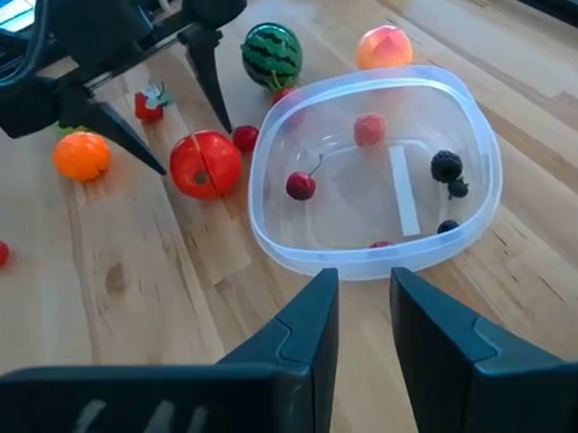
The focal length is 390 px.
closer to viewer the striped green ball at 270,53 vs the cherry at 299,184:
cherry
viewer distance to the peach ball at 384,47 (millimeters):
363
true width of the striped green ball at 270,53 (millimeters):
60
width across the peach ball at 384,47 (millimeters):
51
